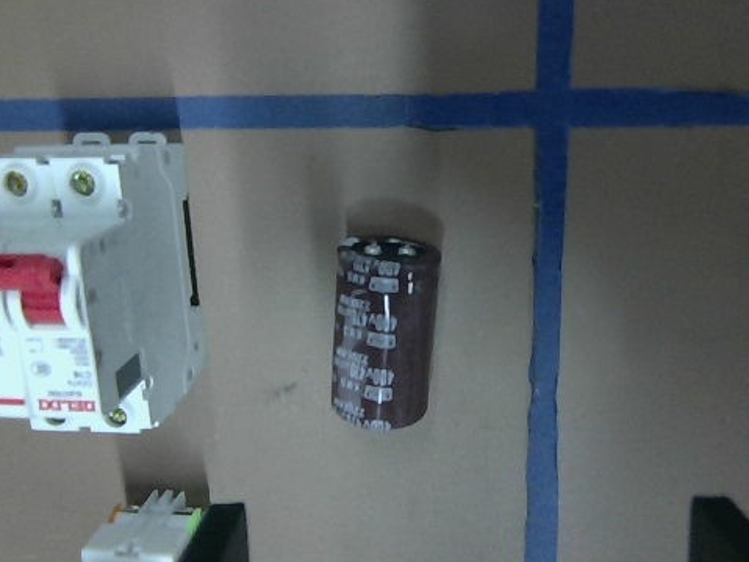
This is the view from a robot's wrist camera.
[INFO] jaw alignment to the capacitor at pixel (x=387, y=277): 0.02 m left, 0.05 m up.
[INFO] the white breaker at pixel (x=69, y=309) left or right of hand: Left.
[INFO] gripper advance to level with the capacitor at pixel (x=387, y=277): 0.04 m.
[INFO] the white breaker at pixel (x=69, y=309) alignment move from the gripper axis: 0.09 m left, 0.05 m up.
